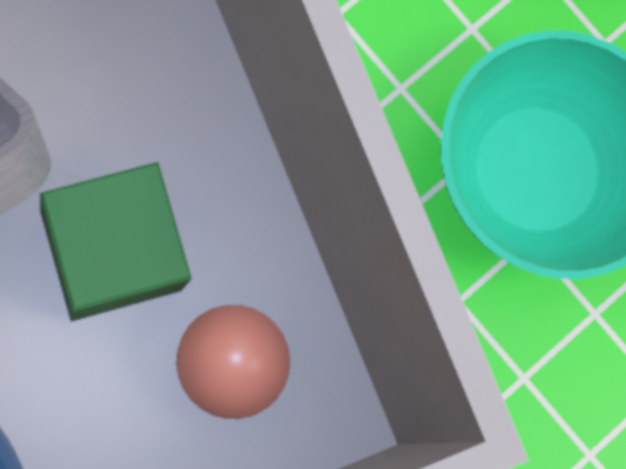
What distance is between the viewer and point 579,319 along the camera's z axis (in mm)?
599

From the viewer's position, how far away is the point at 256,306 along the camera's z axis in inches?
22.55

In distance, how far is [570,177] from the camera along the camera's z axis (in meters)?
0.60

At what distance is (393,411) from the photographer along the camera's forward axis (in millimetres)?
560

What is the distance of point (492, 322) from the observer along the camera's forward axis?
1.942ft

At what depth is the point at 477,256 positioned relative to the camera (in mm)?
595

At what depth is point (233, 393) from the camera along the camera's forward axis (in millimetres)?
528

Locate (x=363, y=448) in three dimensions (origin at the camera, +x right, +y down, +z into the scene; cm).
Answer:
(1.9, 8.3, 57.2)

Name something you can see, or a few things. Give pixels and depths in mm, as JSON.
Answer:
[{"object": "ball", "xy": [233, 361], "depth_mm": 525}]

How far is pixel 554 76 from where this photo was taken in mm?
597
